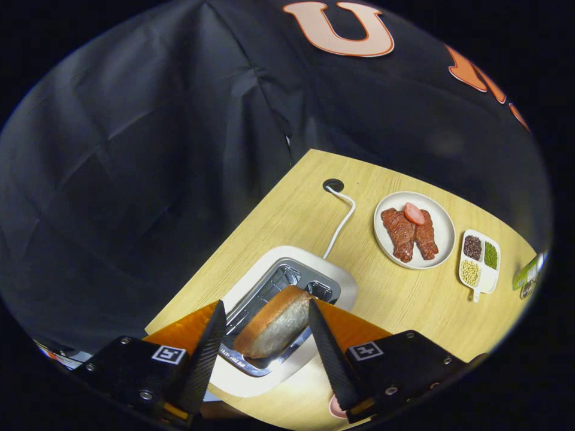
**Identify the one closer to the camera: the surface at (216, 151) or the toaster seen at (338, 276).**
the toaster seen at (338, 276)

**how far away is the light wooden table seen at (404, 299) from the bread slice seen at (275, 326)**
about 28.8 centimetres

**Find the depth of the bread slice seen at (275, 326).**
about 13.5 centimetres

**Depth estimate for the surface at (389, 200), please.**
about 41.5 centimetres

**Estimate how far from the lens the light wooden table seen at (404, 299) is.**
about 28.9 centimetres

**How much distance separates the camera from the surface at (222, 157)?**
about 77.2 centimetres

